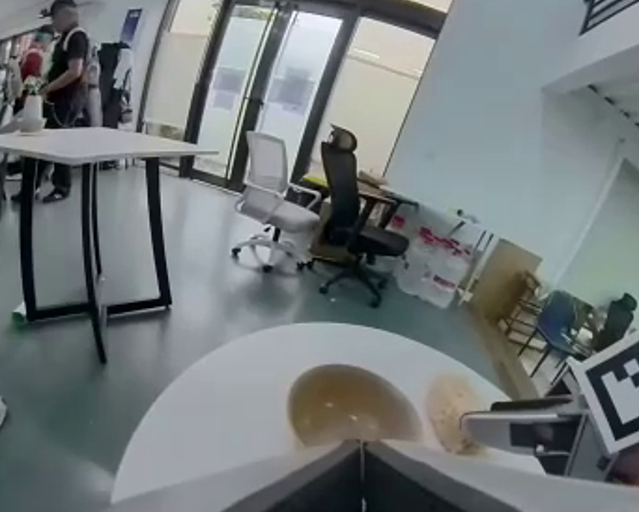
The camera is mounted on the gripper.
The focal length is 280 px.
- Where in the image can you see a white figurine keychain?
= No white figurine keychain visible.
- Which has more distance from the camera: point x=277, y=118 or point x=107, y=367?
= point x=277, y=118
- i need the depth for point x=451, y=70
[m] Roughly is fine.
= 2.4
